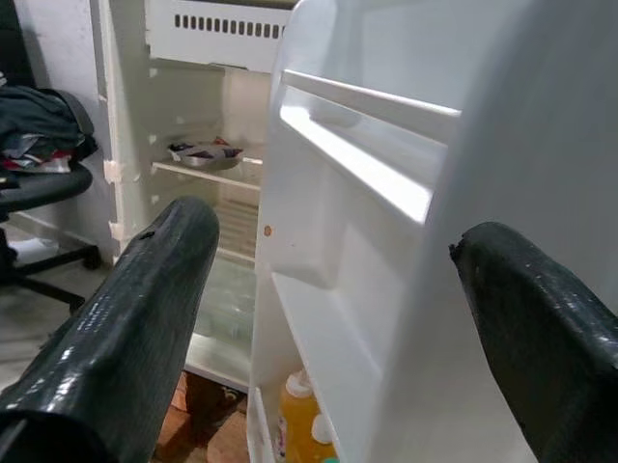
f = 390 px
Compare point x=163, y=14 with point x=127, y=260: which one is closer to the camera? Return JSON. Answer: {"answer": "point x=127, y=260"}
Depth of point x=476, y=258 from the viewer (inches)? A rough figure will do. Return JSON. Answer: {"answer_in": 4}
Compare point x=355, y=310 with point x=321, y=195: which one is closer to the camera? Return JSON. Answer: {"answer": "point x=355, y=310"}
How far are point x=311, y=340 and point x=476, y=258 from each other (inches)? A rough figure will do. Return JSON. Answer: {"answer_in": 12}
which one closer to camera, point x=311, y=340 or point x=156, y=313? Return JSON. Answer: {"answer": "point x=156, y=313"}
How far do you reckon point x=127, y=260 is from point x=163, y=14 (inches)? A rough figure will do. Return JSON. Answer: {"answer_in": 28}
